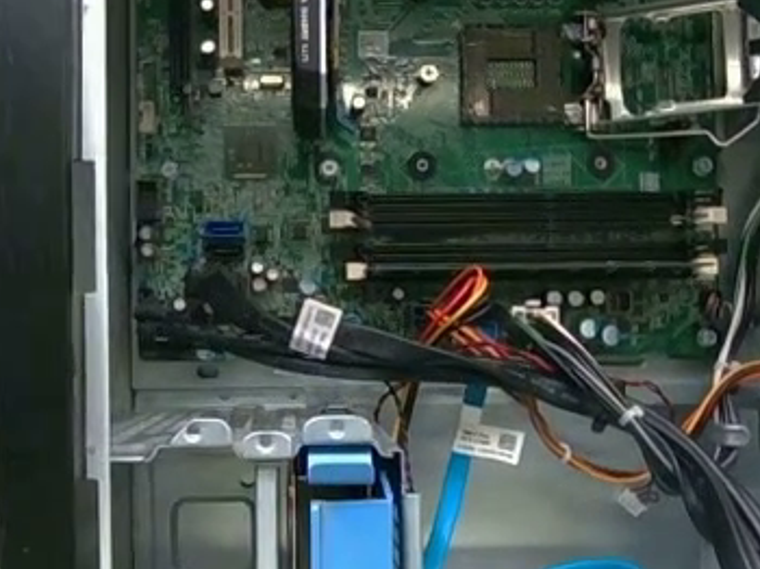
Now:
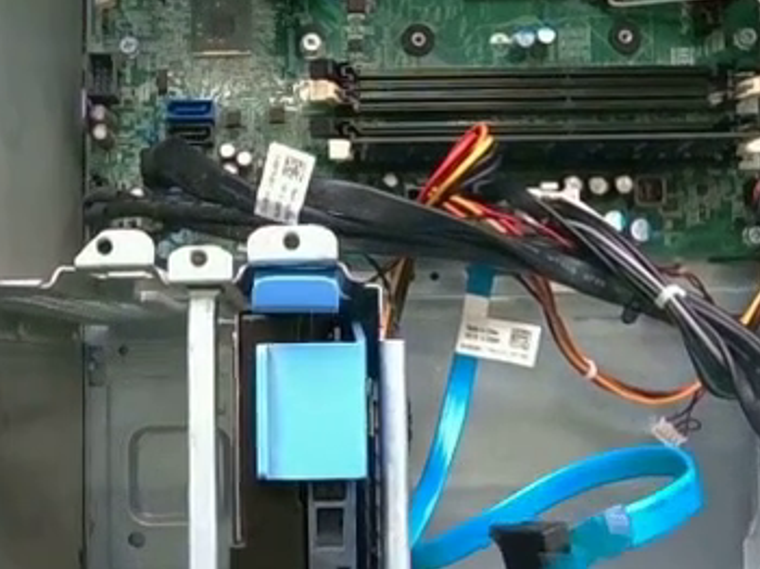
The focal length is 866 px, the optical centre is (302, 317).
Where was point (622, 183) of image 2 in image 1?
[595, 296]
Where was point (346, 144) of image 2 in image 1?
[361, 267]
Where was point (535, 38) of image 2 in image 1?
[522, 166]
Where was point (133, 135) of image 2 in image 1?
[174, 249]
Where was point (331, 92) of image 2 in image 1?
[348, 220]
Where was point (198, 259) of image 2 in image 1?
[265, 442]
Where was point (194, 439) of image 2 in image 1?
[261, 568]
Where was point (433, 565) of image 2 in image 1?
out of view
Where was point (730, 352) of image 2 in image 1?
[679, 463]
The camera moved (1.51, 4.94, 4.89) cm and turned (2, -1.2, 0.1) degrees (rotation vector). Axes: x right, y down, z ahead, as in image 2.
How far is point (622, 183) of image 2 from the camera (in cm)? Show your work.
Same point in image 1: (595, 296)
Lens distortion: small
Corrected for the turn = (595, 296) rotated by (-2, 1.2, -0.1) degrees = (615, 326)
Parallax in y = 326 - 183 = 143 px
Pixels from centre = 326 - 317 = 9 px
Depth = (focal length × move down - pixels from centre × move ahead) / parallax = (866 × 4.94 - 9 × 4.89) / 143 = (4278.04 - 44.01) / 143 = 4234.03 / 143 = 29.6 cm
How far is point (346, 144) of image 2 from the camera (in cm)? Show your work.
Same point in image 1: (361, 267)
Lens distortion: small
Corrected for the turn = (361, 267) rotated by (-2, 1.2, -0.1) degrees = (379, 297)
Parallax in y = 297 - 144 = 153 px
Pixels from centre = 297 - 317 = -20 px
Depth = (focal length × move down - pixels from centre × move ahead) / parallax = (866 × 4.94 - (-20) × 4.89) / 153 = (4278.04 - (-97.8)) / 153 = 4375.84 / 153 = 28.6 cm
